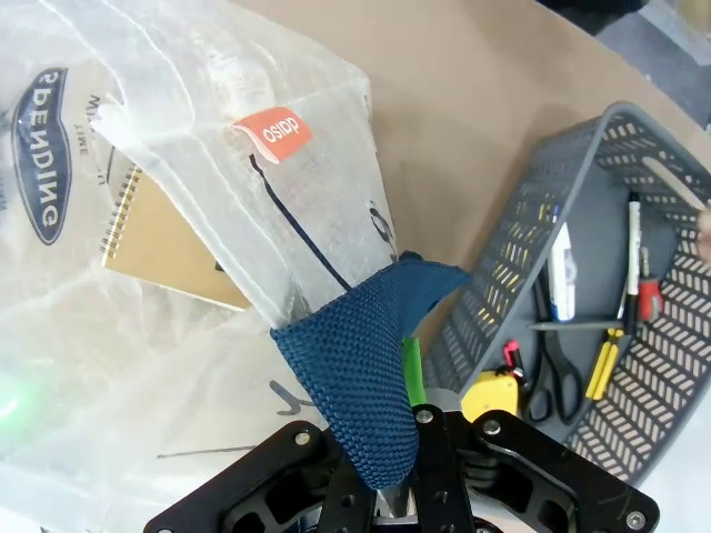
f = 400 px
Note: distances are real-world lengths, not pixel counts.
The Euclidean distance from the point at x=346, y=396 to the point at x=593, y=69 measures 0.391 m.
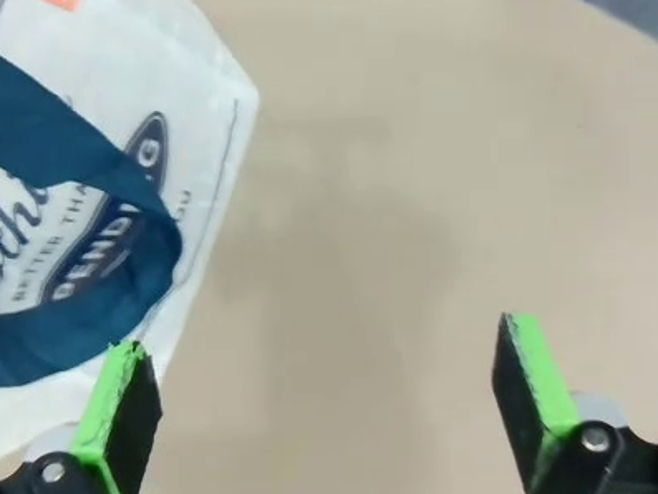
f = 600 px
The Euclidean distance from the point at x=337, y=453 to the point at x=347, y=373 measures 0.062 m.
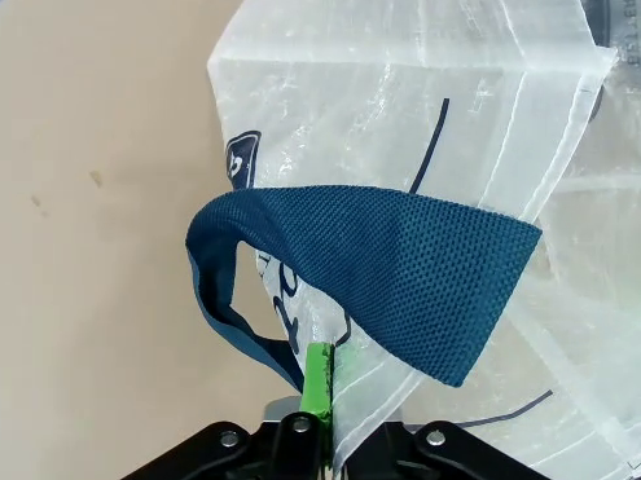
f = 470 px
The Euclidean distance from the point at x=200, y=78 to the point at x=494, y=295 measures 0.308 m.
